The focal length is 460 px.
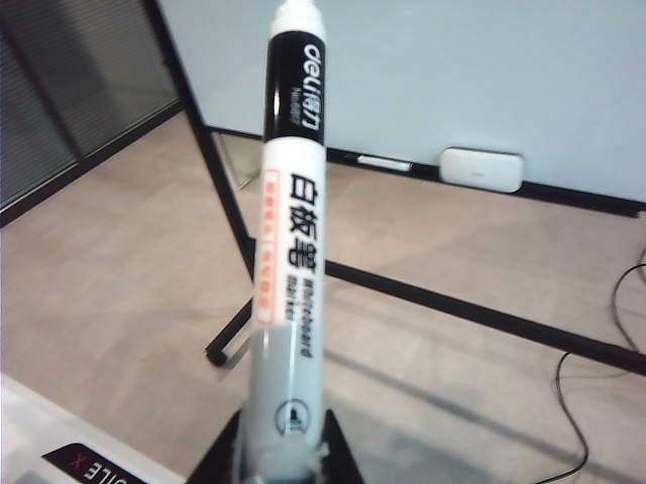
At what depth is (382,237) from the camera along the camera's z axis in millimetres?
1749

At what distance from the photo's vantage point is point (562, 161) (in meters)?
0.689

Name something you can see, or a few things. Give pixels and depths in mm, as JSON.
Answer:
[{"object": "eraser block", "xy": [482, 169], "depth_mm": 737}, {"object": "whiteboard", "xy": [424, 70], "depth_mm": 716}, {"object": "marker pen", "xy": [290, 243], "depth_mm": 87}]

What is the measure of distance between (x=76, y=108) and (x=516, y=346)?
2557 mm

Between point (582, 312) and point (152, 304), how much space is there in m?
1.427

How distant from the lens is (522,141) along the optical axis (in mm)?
704

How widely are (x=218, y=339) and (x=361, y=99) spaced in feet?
2.835

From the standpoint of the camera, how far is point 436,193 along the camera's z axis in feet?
6.243

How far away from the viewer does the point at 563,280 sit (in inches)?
56.69

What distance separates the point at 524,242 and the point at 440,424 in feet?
2.452

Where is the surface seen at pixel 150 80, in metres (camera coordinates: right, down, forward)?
(-1.135, -1.025, 2.945)

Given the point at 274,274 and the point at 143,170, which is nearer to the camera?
the point at 274,274

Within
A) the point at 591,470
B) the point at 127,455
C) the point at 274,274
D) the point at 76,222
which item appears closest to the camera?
the point at 274,274

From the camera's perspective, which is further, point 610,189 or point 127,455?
point 610,189

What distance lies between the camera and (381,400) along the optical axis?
4.057 ft

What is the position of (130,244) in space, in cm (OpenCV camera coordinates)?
(-86.2, 1.7, 200.5)

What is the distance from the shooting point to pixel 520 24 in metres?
0.606

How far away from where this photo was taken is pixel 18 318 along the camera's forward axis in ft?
5.772
